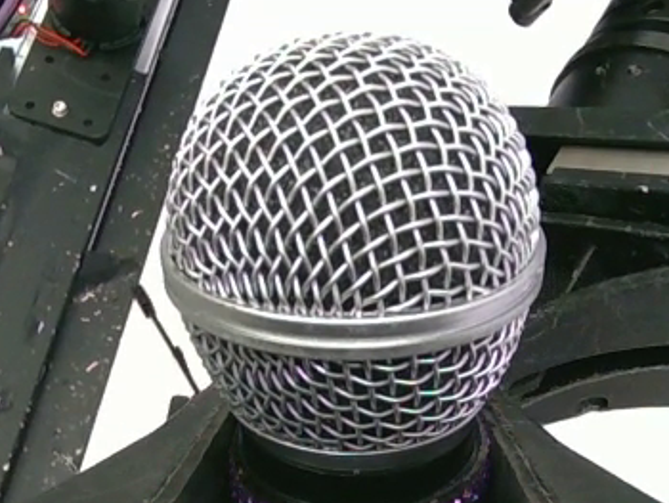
point (241, 394) ↔ the microphone near (350, 261) distance (mm):
25
the microphone near (350, 261) range from camera (mm):
83
less depth (point (371, 282) vs point (224, 469)):
point (371, 282)
point (582, 201) vs point (241, 394) closest:
point (241, 394)
straight-line distance point (438, 88) to point (371, 282) (mm):
26
